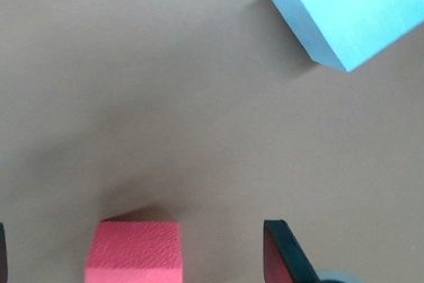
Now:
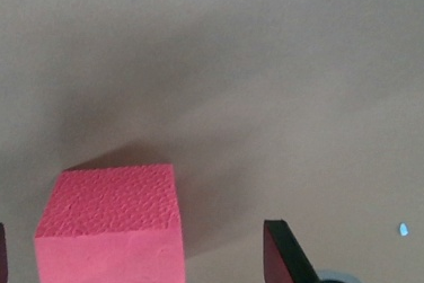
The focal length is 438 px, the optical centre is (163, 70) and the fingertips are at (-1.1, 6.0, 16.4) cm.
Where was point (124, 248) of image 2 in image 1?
[143, 280]
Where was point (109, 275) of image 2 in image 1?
out of view
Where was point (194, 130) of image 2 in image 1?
[195, 199]
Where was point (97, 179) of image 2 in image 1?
[125, 229]
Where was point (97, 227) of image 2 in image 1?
[126, 264]
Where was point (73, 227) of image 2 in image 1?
[110, 262]
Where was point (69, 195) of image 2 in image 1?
[106, 239]
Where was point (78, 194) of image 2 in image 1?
[112, 239]
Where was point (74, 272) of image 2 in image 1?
out of view
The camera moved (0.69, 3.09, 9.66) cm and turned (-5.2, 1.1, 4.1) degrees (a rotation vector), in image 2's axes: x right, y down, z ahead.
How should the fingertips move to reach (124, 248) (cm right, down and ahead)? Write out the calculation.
Same point in image 1: (143, 280)
Lens distortion: small
Without the rotation = (143, 280) rotated by (5.2, -1.1, -4.1) degrees = (149, 234)
Parallax in x = 149 - 124 = 25 px
Pixels from centre = 149 - 163 = -14 px
Depth = (focal length * move right - pixels from centre * move ahead) / parallax = (438 * 0.69 - (-14) * 9.66) / 25 = (302.22 - (-135.24)) / 25 = 437.46 / 25 = 17.5 cm
Right of the camera = (x - centre x) * depth / focal length = (124 - 163) * 17.5 / 438 = -1.6 cm
Down from the camera = (y - centre y) * depth / focal length = (248 - 70) * 17.5 / 438 = 7.1 cm
From the fingertips = (right, down, depth) - fingertips = (-1.6, 7.1, 17.5) - (-1.1, 6.0, 16.4) = (-0.5, 1.1, 1.1) cm
Between the fingers? maybe
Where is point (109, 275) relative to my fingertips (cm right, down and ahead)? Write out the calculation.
Same point in image 1: out of view, so can't triangulate
Depth ~ 18.0 cm
Right of the camera = (x - centre x) * depth / focal length = (109 - 163) * 18.0 / 438 = -2.2 cm
Down from the camera = (y - centre y) * depth / focal length = (275 - 70) * 18.0 / 438 = 8.4 cm
From the fingertips = (right, down, depth) - fingertips = (-2.2, 8.4, 18.0) - (-1.1, 6.0, 16.4) = (-1.1, 2.4, 1.6) cm
Between the fingers? no
